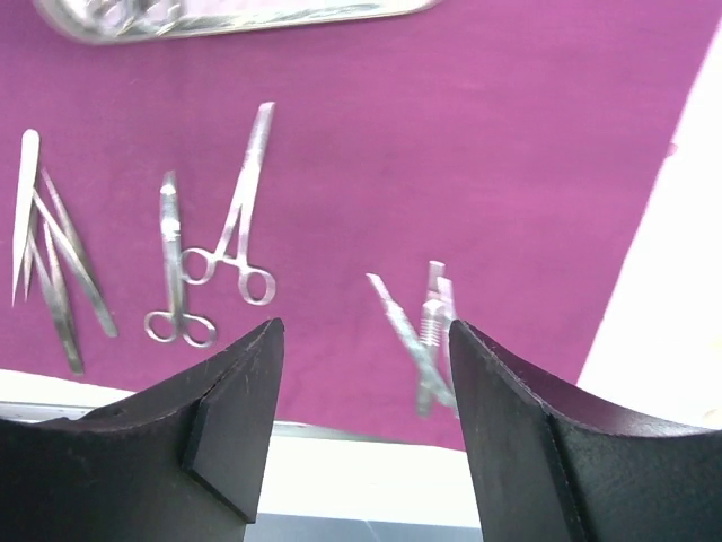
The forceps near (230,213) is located 20 cm from the end effector's fingertips.
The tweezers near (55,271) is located 30 cm from the end effector's fingertips.
